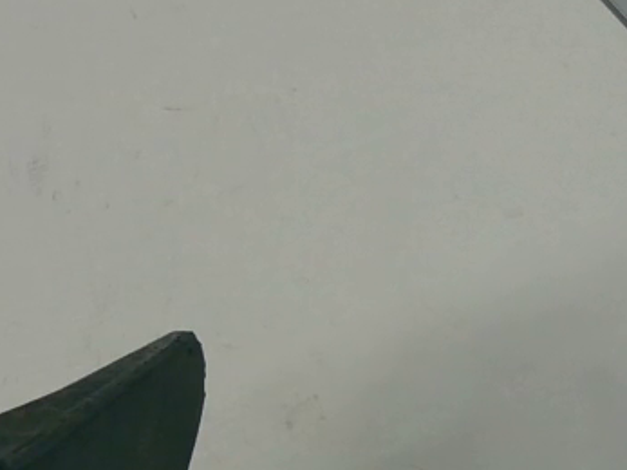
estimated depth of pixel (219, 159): 303 mm
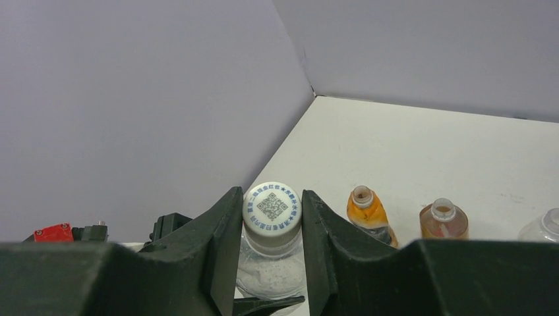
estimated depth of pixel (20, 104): 439 mm
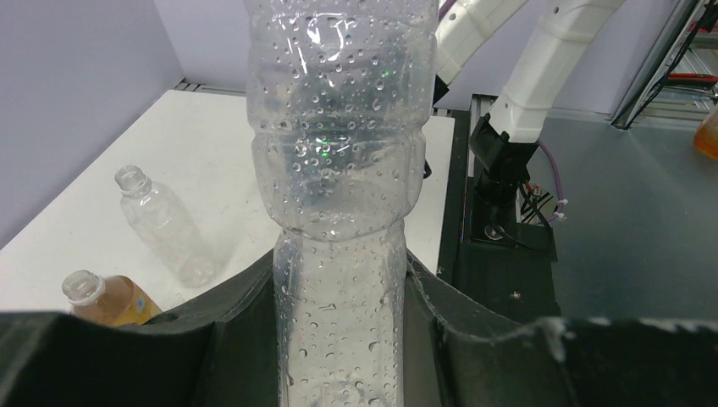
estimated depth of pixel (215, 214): 628 mm
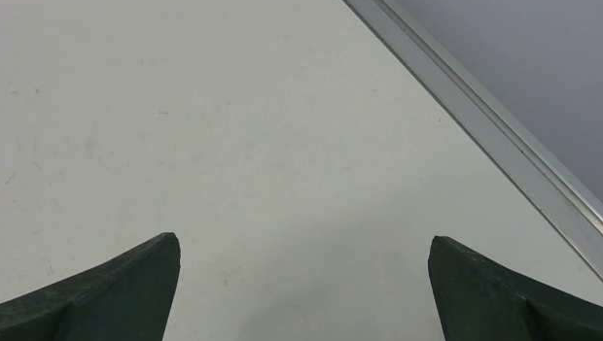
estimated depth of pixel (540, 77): 293 mm
